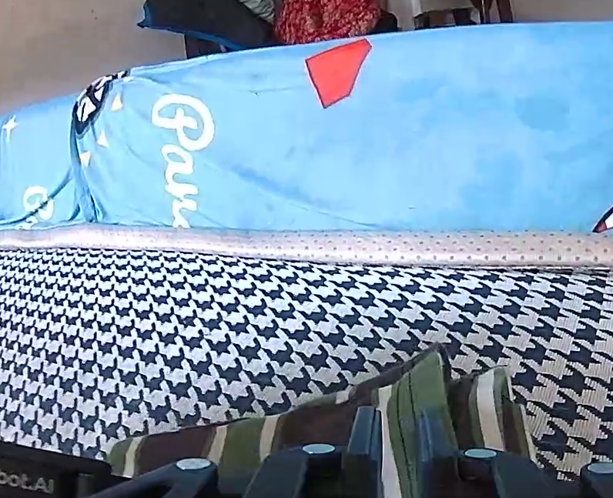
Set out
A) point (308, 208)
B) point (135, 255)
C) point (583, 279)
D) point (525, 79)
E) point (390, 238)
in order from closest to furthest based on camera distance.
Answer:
point (583, 279) < point (525, 79) < point (390, 238) < point (308, 208) < point (135, 255)

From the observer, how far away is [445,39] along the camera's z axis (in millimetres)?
431

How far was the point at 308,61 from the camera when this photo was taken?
494 mm

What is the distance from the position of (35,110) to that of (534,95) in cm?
64.4

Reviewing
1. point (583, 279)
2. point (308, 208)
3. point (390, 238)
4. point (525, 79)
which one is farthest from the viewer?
point (308, 208)

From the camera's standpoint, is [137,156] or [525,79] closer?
[525,79]

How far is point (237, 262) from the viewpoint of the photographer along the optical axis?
50.4 centimetres

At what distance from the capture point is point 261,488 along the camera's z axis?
3.19 inches

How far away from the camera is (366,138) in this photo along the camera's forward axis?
18.42 inches

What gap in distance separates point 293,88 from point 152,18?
1884 mm

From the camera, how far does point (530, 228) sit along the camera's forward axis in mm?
406

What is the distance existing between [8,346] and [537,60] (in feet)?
1.647

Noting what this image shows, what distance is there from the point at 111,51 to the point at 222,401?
7.424 ft

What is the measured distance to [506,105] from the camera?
40.4 centimetres

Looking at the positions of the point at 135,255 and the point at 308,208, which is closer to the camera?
the point at 308,208

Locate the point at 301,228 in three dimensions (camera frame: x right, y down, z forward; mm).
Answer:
(-5, -18, 515)

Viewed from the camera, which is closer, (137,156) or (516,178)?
(516,178)

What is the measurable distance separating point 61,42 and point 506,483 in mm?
2402

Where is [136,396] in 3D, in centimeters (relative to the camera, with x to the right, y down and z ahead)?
(-11.2, 9.3, 35.4)

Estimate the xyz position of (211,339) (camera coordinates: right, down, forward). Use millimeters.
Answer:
(-67, 61, 392)

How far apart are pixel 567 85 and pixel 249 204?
0.989 ft

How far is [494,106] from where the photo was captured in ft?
1.344

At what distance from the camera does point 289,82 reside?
50.0cm
